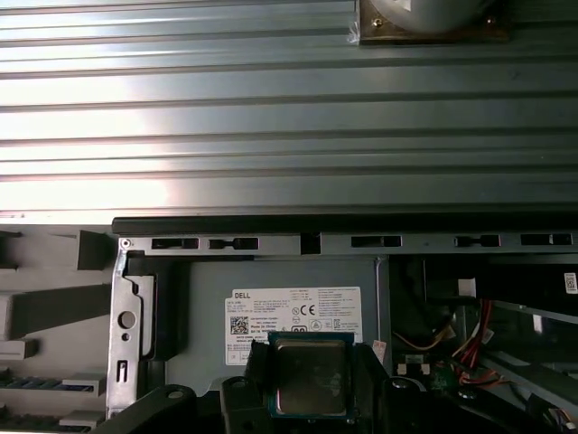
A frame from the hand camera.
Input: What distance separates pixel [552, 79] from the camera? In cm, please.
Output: 37.3 centimetres from the camera.
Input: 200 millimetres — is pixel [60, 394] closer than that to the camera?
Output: nope
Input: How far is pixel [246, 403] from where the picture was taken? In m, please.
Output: I'd say 0.097 metres.
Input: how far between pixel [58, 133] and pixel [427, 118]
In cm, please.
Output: 40.4 centimetres
